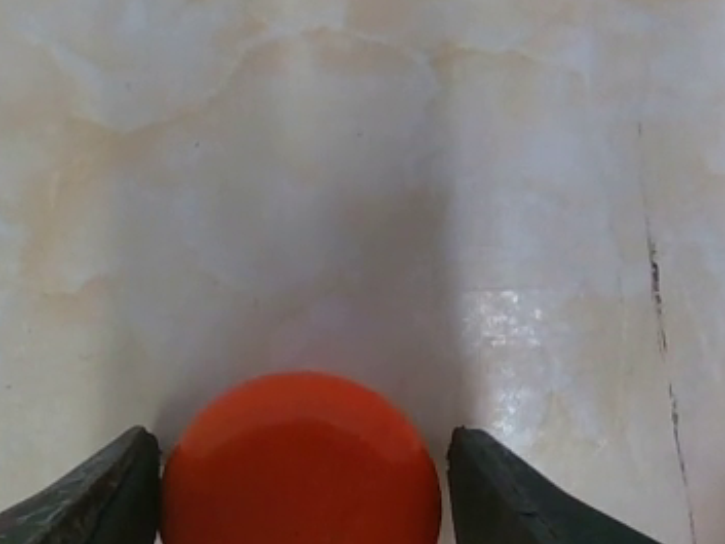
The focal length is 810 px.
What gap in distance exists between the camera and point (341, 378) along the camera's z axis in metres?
0.14

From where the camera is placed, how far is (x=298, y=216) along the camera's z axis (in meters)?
0.15

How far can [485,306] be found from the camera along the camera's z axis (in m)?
0.15

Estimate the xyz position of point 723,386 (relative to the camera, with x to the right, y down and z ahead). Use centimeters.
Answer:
(6.9, 2.2, 15.4)

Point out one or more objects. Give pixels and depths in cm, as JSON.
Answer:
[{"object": "red disc", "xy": [298, 508], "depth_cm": 12.8}]

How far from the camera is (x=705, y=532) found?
156mm

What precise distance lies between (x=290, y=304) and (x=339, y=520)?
4.1 cm

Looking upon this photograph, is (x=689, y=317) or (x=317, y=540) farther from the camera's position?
(x=689, y=317)

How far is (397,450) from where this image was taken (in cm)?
13.1

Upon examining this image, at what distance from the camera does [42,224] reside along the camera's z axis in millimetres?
144

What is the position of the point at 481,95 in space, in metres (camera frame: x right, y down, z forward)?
(0.021, -0.031, 0.147)

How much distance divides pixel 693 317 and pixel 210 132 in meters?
0.10

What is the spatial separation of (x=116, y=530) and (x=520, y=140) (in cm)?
9.5

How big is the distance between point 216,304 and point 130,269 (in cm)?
1.7

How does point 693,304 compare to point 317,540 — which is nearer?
point 317,540

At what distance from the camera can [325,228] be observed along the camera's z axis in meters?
0.15

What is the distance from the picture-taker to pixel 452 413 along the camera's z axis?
5.95 inches
